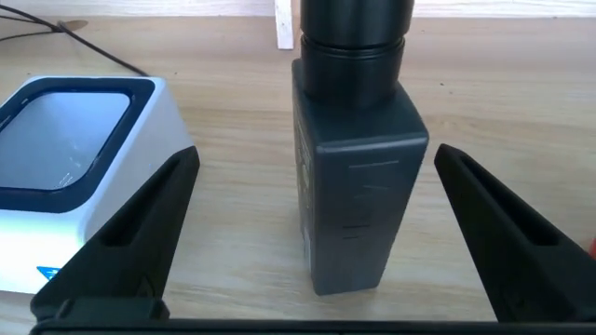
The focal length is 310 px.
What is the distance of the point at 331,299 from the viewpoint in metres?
0.147

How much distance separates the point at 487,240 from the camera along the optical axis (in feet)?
0.290

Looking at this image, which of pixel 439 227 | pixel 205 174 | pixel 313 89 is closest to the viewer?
pixel 313 89

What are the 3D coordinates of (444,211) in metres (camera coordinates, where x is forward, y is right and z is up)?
(0.174, 0.084, -0.025)

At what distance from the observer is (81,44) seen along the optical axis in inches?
14.77

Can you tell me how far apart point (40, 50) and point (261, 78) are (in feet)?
0.975

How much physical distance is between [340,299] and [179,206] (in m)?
0.091

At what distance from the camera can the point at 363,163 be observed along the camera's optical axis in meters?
0.087

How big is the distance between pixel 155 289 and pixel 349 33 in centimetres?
8.4

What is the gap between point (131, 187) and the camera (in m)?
0.148

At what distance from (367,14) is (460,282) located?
0.133m

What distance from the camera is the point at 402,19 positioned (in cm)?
7.8

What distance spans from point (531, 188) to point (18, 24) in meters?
0.633

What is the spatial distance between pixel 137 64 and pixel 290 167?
23.7cm

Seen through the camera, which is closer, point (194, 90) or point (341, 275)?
point (341, 275)

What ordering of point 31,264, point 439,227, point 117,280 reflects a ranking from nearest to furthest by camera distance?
point 117,280 < point 31,264 < point 439,227

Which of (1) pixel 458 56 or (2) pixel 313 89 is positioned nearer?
(2) pixel 313 89

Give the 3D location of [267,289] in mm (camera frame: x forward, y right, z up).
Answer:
(149, -15, -60)

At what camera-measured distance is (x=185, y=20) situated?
405mm

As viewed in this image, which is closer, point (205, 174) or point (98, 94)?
point (98, 94)

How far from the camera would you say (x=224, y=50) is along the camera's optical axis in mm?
335

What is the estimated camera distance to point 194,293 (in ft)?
0.496

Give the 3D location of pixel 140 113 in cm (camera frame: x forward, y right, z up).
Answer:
(15.9, -8.3, 2.9)
